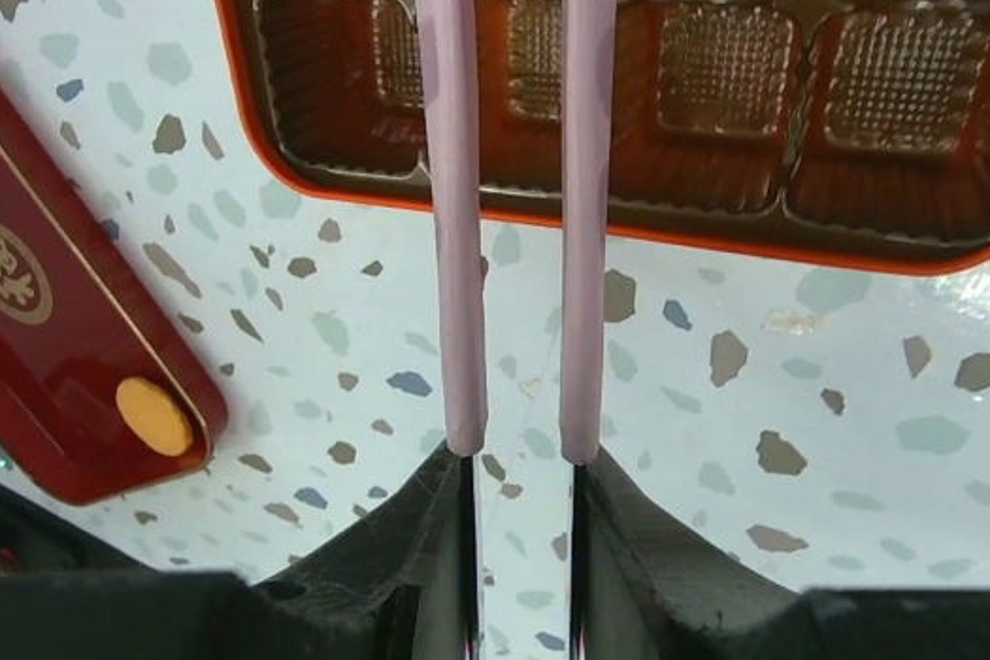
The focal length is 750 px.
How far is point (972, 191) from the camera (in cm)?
16.3
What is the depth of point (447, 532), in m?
0.096
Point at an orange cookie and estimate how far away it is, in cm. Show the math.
Pixel: (146, 406)
Opposite edges: (121, 383), (188, 450)
Apparent span = √((188 - 121)² + (450 - 383)²) = 95 px
True span ≈ 4.4 cm
Distance = focal length × true span / apparent span = 750 × 4.4 / 95 = 34.7 cm
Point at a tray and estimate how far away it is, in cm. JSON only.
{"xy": [866, 91], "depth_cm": 18.1}
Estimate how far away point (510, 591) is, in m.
0.340
